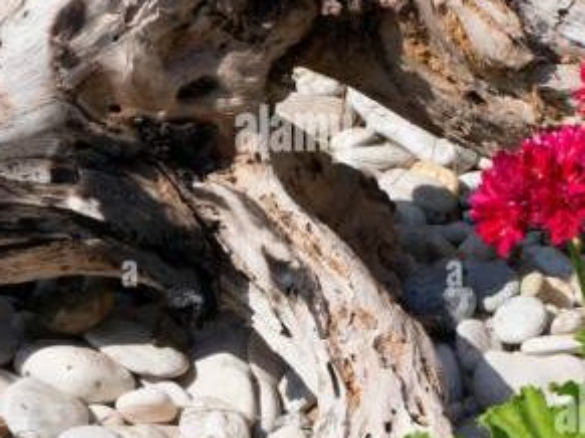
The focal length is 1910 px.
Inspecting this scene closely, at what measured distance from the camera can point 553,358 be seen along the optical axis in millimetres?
4326

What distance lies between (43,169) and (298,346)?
2.10ft

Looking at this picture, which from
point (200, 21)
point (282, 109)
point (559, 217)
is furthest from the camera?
point (282, 109)

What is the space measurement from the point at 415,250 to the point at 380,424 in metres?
1.14

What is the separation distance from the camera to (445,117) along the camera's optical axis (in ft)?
13.7

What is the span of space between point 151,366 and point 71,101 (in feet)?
2.27

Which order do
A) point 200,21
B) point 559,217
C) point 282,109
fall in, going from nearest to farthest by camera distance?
point 559,217 < point 200,21 < point 282,109

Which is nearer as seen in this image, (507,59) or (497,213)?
(497,213)

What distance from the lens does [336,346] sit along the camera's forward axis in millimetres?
3839

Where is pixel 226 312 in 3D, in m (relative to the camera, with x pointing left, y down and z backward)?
(0.15, 0.22, -4.45)

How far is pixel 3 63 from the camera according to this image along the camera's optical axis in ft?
12.6

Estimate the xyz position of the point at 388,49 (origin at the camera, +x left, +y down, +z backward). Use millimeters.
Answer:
(-206, -363, -4084)

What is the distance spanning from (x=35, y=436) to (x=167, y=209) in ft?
1.85

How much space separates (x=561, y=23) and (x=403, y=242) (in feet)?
2.75

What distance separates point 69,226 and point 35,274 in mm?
216

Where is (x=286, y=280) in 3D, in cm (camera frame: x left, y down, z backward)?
(1, 12, -390)

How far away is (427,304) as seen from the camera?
14.7 ft

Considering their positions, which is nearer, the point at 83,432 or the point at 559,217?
the point at 559,217

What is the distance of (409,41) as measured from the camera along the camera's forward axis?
4.05 meters

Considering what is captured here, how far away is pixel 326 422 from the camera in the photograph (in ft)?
12.7

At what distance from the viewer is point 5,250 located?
13.6 feet

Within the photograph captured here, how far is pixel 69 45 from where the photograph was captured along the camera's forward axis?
3.82m

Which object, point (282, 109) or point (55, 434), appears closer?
point (55, 434)
